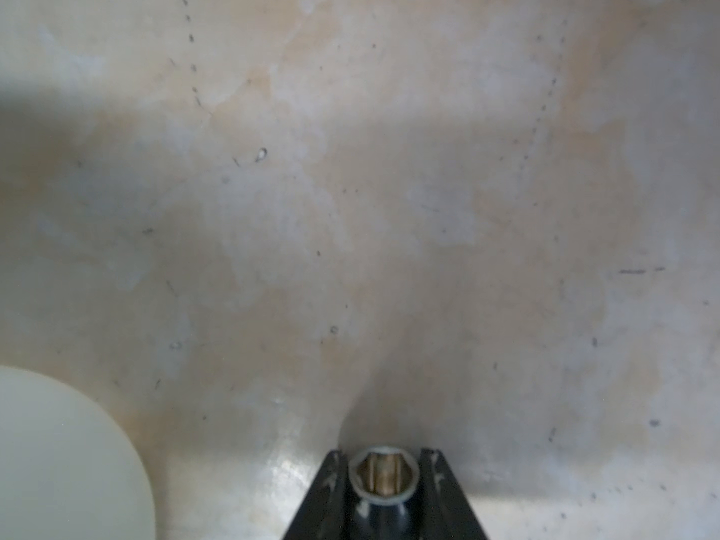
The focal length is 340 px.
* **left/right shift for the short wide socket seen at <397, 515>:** 0.2 inches right
